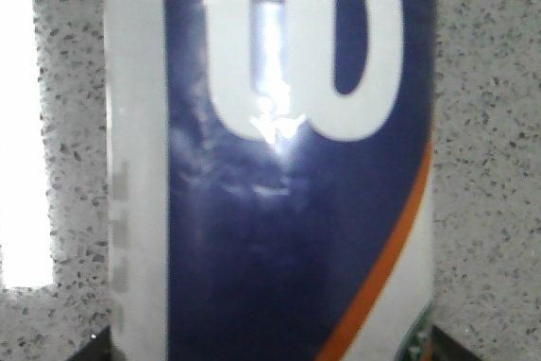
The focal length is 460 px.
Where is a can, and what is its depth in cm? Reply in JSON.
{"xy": [268, 237], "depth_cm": 7.4}
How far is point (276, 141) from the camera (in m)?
0.074
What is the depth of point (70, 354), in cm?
14.0
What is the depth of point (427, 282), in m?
0.085
